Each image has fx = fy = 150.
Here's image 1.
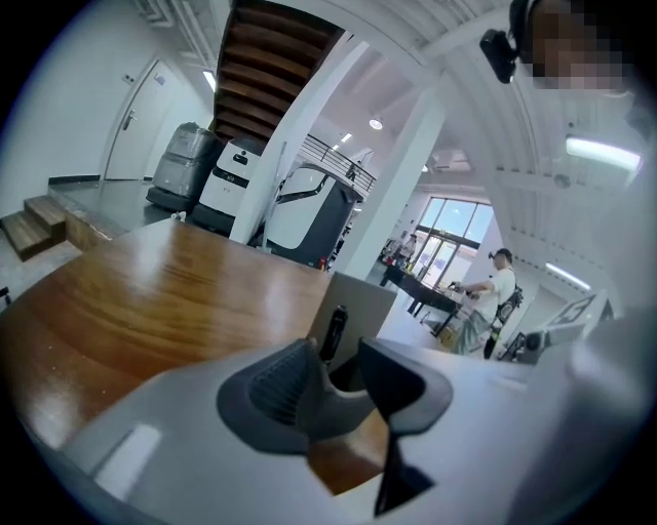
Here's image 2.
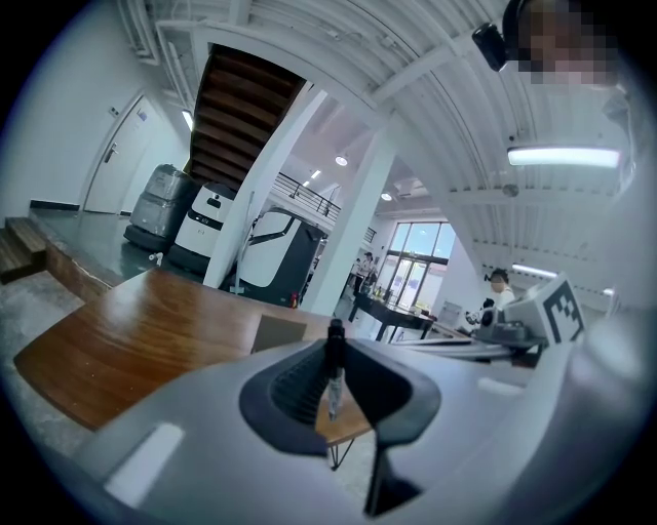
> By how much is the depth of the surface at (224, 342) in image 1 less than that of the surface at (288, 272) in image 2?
1274 mm
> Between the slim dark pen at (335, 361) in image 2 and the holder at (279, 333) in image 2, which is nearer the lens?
The slim dark pen
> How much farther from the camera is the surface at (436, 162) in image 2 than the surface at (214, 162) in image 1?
330 mm
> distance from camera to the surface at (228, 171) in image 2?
Approximately 1954 mm
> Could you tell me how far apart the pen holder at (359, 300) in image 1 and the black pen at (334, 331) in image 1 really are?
Approximately 40 mm
